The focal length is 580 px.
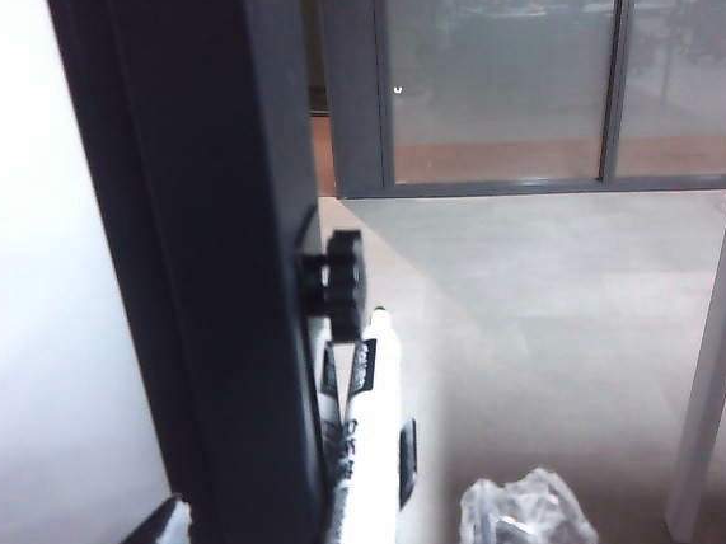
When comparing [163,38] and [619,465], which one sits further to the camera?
[619,465]

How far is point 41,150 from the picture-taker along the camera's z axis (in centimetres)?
10.8

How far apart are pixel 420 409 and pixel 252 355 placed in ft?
4.557

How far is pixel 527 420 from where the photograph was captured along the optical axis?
137.9cm

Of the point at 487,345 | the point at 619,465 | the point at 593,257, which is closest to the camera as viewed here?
the point at 619,465

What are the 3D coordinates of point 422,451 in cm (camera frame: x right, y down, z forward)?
(13.7, 41.2, 131.9)

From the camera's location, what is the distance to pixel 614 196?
2.697 meters

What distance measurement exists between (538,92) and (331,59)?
3.049ft

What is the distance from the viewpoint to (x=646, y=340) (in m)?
1.640

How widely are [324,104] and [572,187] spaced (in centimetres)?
123.6

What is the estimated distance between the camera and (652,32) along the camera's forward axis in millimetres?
2419

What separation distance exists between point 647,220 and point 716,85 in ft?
2.245

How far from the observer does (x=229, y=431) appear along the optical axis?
0.114m

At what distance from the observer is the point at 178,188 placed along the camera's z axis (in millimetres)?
92

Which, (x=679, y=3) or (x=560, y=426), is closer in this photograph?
(x=560, y=426)

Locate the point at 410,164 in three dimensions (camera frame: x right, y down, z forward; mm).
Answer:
(225, -513, 2754)

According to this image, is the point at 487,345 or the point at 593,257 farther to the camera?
the point at 593,257

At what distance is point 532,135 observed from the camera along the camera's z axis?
2648mm

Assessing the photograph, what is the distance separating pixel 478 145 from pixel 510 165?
0.182 meters

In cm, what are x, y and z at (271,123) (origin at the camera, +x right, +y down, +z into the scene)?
(-1.4, -2.3, 8.9)

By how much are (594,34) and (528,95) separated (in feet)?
1.157

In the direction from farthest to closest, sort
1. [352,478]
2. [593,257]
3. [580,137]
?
[580,137], [593,257], [352,478]

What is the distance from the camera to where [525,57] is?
2506 mm
